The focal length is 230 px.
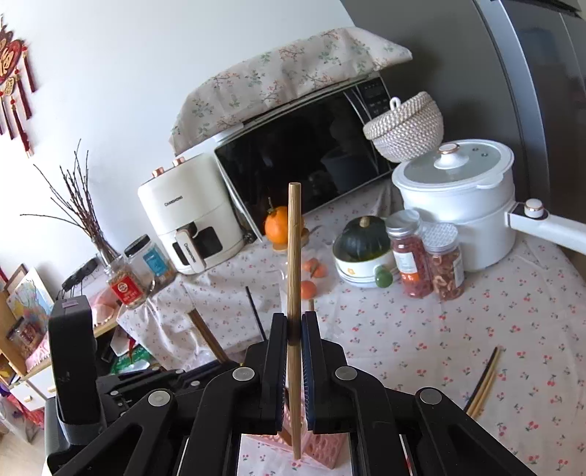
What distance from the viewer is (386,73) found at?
2.114 feet

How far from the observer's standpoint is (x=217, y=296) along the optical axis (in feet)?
2.38

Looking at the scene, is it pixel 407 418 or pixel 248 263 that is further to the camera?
pixel 248 263

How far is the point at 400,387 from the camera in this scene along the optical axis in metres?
0.32

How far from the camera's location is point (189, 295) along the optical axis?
0.71 m

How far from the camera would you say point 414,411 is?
0.209ft

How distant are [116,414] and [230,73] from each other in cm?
61.3

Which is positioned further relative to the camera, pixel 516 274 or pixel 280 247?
pixel 280 247

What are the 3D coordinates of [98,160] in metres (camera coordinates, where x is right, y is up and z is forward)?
(-0.714, 0.312, 0.761)

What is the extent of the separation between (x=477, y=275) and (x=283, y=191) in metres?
0.46

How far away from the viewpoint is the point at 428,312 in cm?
40.2

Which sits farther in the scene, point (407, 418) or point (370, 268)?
point (370, 268)

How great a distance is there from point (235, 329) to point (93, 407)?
67.9 centimetres

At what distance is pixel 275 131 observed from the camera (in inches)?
22.63

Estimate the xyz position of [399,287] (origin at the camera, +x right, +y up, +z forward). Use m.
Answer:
(0.201, -0.078, 0.484)

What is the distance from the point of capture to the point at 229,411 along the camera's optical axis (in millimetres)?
61

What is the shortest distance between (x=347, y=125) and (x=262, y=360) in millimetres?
625
